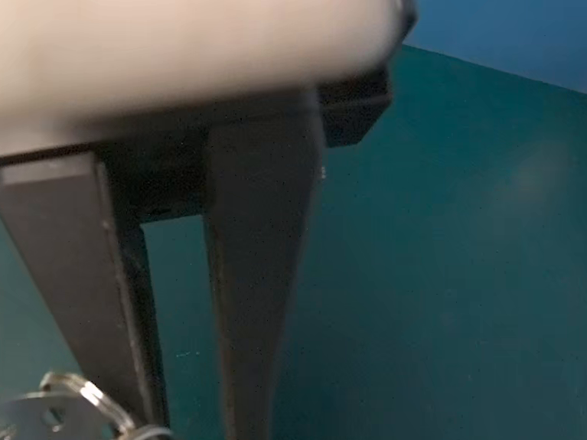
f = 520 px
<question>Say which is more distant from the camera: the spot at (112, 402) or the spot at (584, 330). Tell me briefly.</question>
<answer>The spot at (584, 330), by depth.</answer>
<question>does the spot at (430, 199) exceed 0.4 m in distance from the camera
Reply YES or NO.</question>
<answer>YES.</answer>
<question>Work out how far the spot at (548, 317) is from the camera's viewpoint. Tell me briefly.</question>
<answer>Approximately 0.479 m.</answer>
